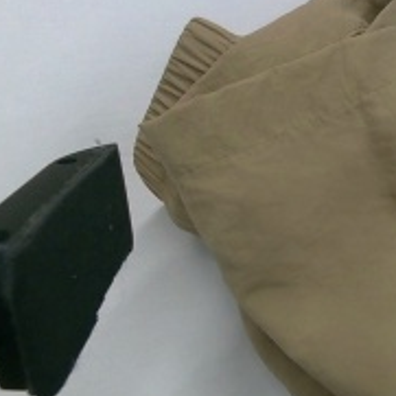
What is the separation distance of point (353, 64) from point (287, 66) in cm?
2.0

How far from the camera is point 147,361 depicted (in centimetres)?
18.8

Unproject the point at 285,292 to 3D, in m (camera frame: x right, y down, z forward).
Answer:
(0.026, 0.028, 0.138)

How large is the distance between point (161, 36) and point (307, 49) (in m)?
0.120

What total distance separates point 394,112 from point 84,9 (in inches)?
7.33

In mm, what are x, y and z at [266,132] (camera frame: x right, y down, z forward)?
(20, -19, 140)

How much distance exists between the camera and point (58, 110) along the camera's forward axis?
24.1 centimetres

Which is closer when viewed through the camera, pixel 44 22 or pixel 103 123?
pixel 103 123

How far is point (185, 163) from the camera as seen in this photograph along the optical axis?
0.143m

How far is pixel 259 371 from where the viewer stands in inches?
7.16

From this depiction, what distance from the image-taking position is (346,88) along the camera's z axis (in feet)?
0.457

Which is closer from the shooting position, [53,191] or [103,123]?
[53,191]

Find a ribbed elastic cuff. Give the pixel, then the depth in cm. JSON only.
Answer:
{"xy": [189, 60], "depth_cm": 16.1}

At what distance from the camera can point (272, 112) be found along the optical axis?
5.52 inches

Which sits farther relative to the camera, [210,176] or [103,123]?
[103,123]

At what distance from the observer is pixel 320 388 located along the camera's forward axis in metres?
0.156

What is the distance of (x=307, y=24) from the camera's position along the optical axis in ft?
0.512

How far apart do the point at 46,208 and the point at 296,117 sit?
0.085 meters
